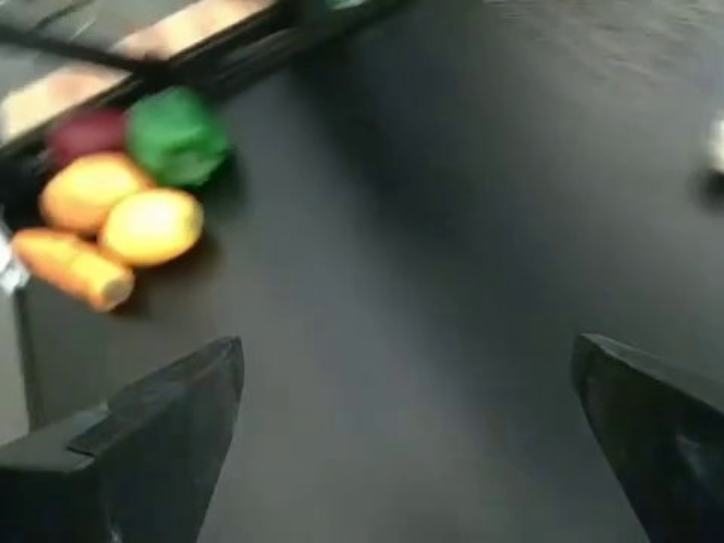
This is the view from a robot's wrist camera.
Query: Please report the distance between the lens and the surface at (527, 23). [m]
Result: 0.481 m
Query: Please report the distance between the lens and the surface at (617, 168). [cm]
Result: 38.3 cm
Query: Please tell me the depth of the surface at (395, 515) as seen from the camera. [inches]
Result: 11.8 in
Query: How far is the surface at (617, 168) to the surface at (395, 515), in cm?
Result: 30.6 cm
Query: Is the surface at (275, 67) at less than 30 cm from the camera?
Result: no
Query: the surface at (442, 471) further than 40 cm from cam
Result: no
